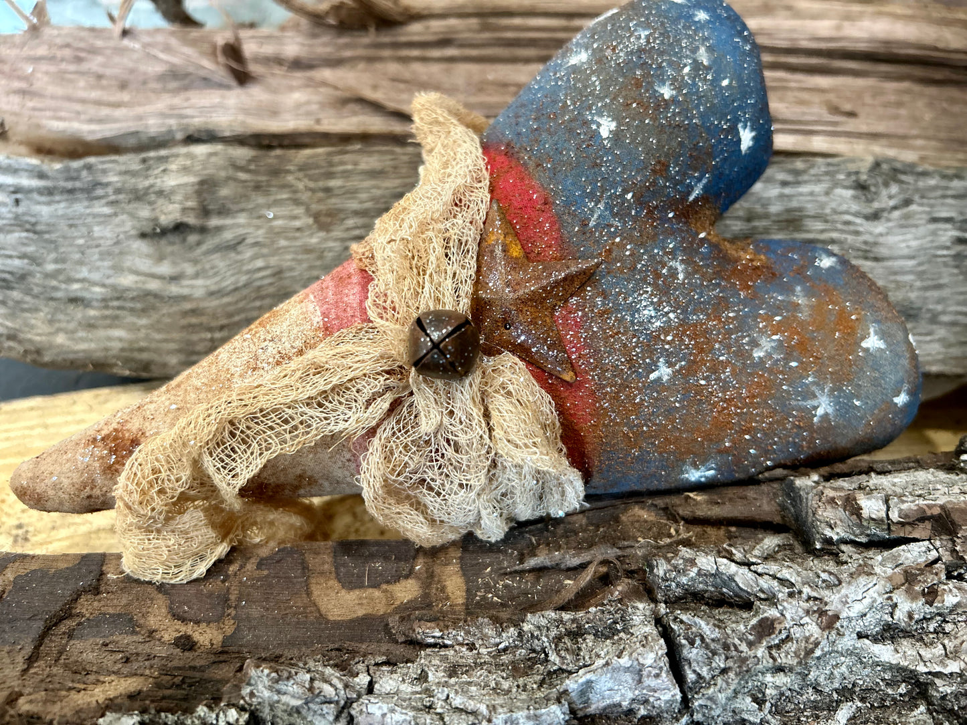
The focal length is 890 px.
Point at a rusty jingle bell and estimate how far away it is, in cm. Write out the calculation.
Position in the image: (443, 344)
Endpoints: (410, 328), (476, 360)
Apparent size = sqrt((476 - 410)**2 + (360 - 328)**2) = 73 px
Physical size ~ 1.1 cm
Distance = focal length * physical size / apparent size = 890 * 1.1 / 73 = 13.4 cm
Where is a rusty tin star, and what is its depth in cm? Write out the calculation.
Position in the image: (522, 297)
Endpoints: (491, 203), (563, 379)
Apparent size = sqrt((563 - 491)**2 + (379 - 203)**2) = 190 px
Physical size ~ 3.2 cm
Distance = focal length * physical size / apparent size = 890 * 3.2 / 190 = 15.0 cm
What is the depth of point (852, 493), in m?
0.16
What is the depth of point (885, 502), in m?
0.15
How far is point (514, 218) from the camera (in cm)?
15.7
